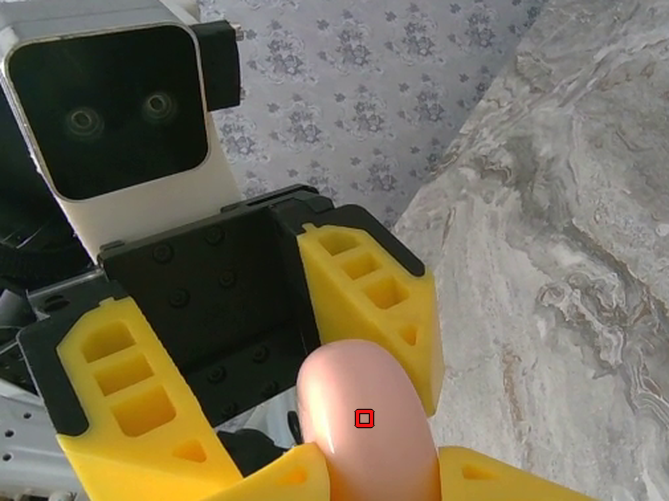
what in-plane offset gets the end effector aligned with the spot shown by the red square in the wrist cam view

To center the spot shown by the red square on the tool axis, the gripper moves 0.004 meters to the left and 0.016 meters up.

